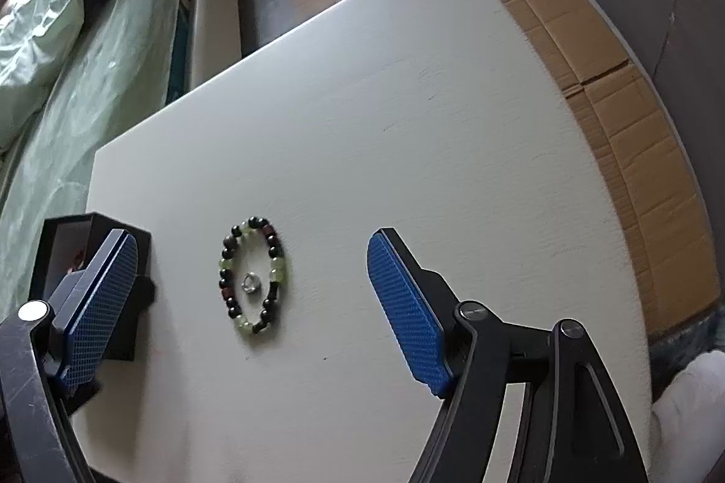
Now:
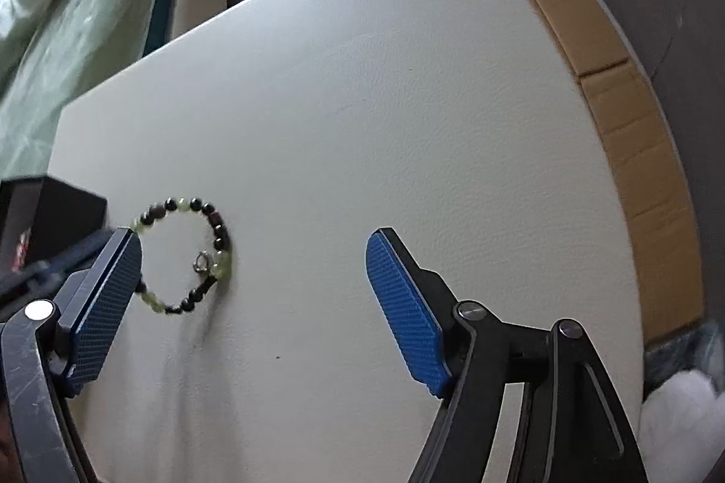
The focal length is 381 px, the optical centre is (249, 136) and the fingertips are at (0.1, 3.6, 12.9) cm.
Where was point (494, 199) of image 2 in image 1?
[504, 208]
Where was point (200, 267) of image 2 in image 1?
[248, 287]
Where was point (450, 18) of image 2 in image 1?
[454, 47]
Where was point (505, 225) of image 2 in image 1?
[516, 231]
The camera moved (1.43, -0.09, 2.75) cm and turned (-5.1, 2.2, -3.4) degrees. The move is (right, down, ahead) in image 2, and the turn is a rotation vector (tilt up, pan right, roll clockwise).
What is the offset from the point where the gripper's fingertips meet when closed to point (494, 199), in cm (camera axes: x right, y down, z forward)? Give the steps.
Same point in image 1: (504, 208)
Lens distortion: too large to triangulate
Depth by eye ≈ 12.7 cm
Right of the camera ≈ 9.7 cm
Down from the camera ≈ 2.5 cm
Offset = (right, down, depth) − fingertips = (9.7, 2.5, 12.7) − (0.1, 3.6, 12.9) = (9.6, -1.1, -0.2) cm
Between the fingers? no
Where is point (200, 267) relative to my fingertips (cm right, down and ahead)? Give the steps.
Same point in image 1: (248, 287)
Lens distortion: too large to triangulate
Depth by eye ≈ 20.4 cm
Right of the camera ≈ -2.8 cm
Down from the camera ≈ 7.4 cm
Offset = (right, down, depth) − fingertips = (-2.8, 7.4, 20.4) − (0.1, 3.6, 12.9) = (-2.9, 3.8, 7.5) cm
Between the fingers? no
